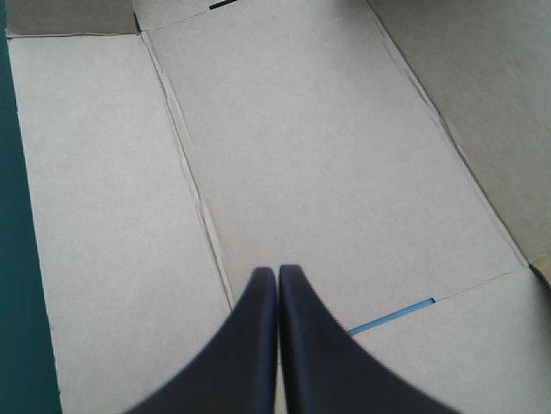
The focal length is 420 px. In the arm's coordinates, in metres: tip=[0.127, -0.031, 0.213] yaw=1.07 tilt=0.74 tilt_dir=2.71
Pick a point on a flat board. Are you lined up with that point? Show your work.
Flat board: pixel (301, 155)
Where the gripper would land if it went straight down: (292, 326)
Gap right in the picture ~ 0.011 m
Gap up in the picture ~ 0.117 m
Picture right, in the arm's axes = (cos(yaw), sin(yaw)) = (cos(1.07), sin(1.07)) = (0.480, 0.877)
Picture up, in the arm's axes = (-sin(yaw), cos(yaw)) = (-0.877, 0.480)
Move = gap right * picture right + gap up * picture up = 0.011 * (0.480, 0.877) + 0.117 * (-0.877, 0.480) = (-0.097, 0.066) m
Target = tip + move = (0.127, -0.031) + (-0.097, 0.066) = (0.030, 0.035) m
Distance to move = sqrt((-0.097)**2 + 0.066**2) = 0.117 m
Lined up (within 0.02 m)? 0.117 >= 0.02, so no
